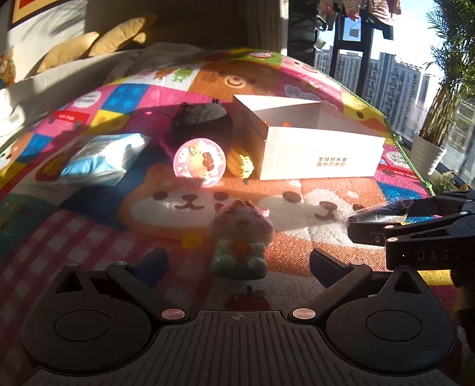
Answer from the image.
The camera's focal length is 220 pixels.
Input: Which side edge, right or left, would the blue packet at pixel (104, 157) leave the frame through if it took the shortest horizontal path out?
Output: Left
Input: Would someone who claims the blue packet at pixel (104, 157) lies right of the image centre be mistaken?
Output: Yes
